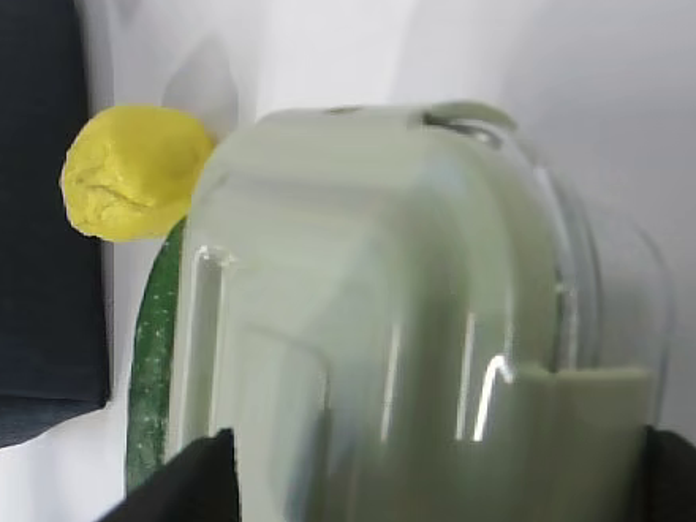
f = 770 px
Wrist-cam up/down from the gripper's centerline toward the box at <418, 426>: up
